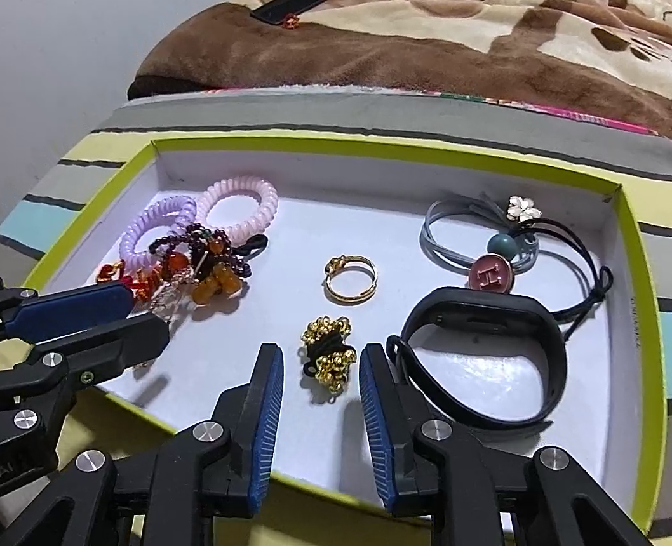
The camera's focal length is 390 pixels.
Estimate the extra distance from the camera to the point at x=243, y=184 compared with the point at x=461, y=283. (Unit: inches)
Roughly 2.4 inches.
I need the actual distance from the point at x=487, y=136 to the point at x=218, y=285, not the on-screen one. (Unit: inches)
Roughly 7.3 inches.
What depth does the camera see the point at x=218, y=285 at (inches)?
Roughly 6.6 inches.
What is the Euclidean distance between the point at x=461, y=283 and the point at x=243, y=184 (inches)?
Roughly 5.4 inches.
